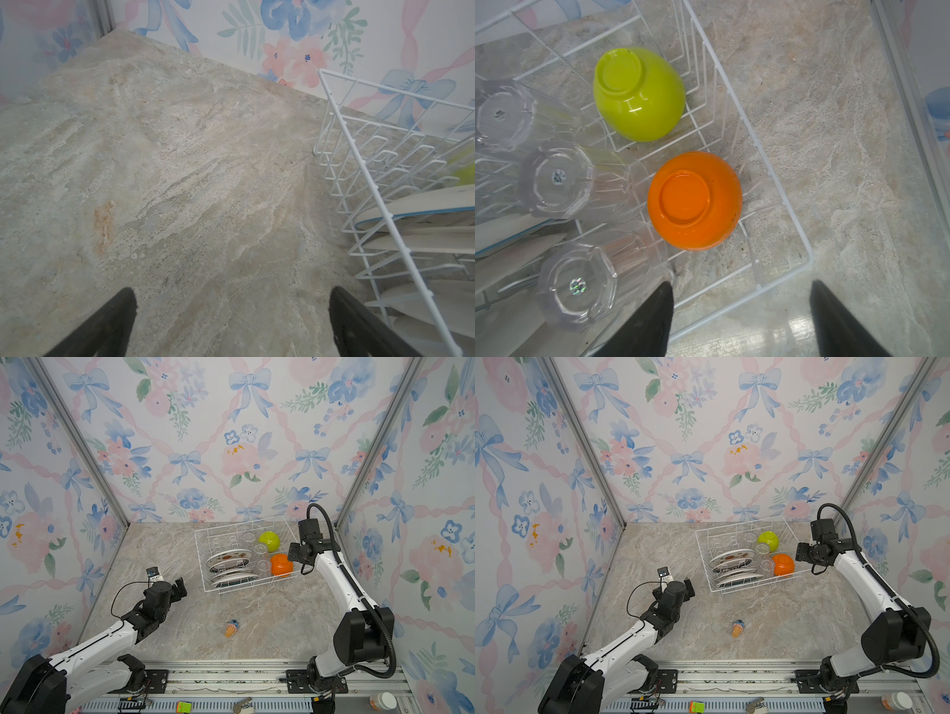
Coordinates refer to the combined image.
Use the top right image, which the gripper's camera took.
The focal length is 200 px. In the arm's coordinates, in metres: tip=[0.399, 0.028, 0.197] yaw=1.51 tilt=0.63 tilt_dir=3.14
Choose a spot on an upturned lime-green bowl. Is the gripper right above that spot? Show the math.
Upturned lime-green bowl: at (638, 92)
Spot straight below the gripper: (745, 241)
Gap right in the picture ≈ -0.116 m
Gap up in the picture ≈ 0.160 m
Picture right, in the arm's axes = (cos(yaw), sin(yaw)) = (cos(1.51), sin(1.51)) = (0.061, 0.998)
Picture up, in the arm's axes = (-sin(yaw), cos(yaw)) = (-0.998, 0.061)
Move = gap right · picture right + gap up · picture up = -0.116 · (0.061, 0.998) + 0.160 · (-0.998, 0.061) = (-0.167, -0.106) m
Goal = tip + move = (0.399, 0.028) + (-0.167, -0.106) = (0.232, -0.078) m
Length of the move = √((-0.167)² + (-0.106)²) = 0.198 m
Lined up (within 0.02 m)? 0.198 ≥ 0.02, so no
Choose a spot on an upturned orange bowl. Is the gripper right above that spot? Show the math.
Upturned orange bowl: at (694, 201)
Spot straight below the gripper: (745, 241)
Gap right in the picture ≈ -0.051 m
Gap up in the picture ≈ 0.047 m
Picture right, in the arm's axes = (cos(yaw), sin(yaw)) = (cos(1.51), sin(1.51)) = (0.061, 0.998)
Picture up, in the arm's axes = (-sin(yaw), cos(yaw)) = (-0.998, 0.061)
Move = gap right · picture right + gap up · picture up = -0.051 · (0.061, 0.998) + 0.047 · (-0.998, 0.061) = (-0.050, -0.048) m
Goal = tip + move = (0.399, 0.028) + (-0.050, -0.048) = (0.349, -0.020) m
Length of the move = √((-0.050)² + (-0.048)²) = 0.069 m
Lined up (within 0.02 m)? 0.069 ≥ 0.02, so no
